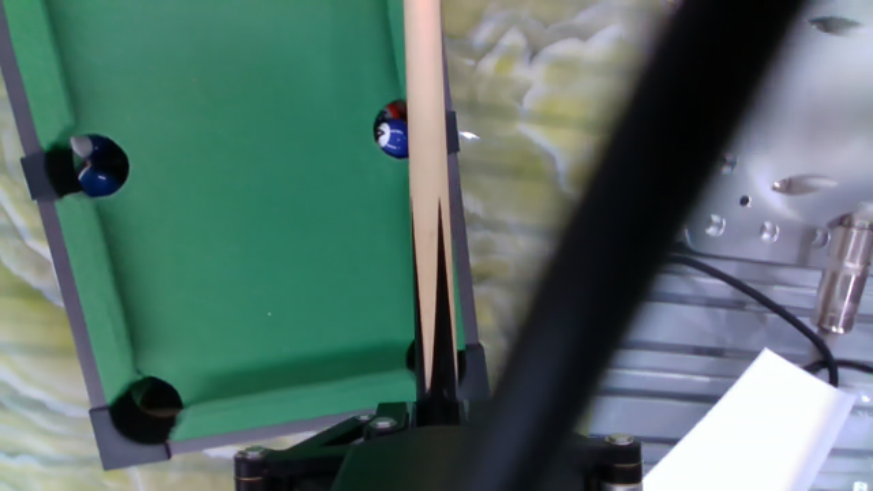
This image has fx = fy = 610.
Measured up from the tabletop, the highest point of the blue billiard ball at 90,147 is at 5.0cm.
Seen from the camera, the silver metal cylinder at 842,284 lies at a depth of 44.3cm.
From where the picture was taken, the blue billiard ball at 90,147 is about 36.4cm away.
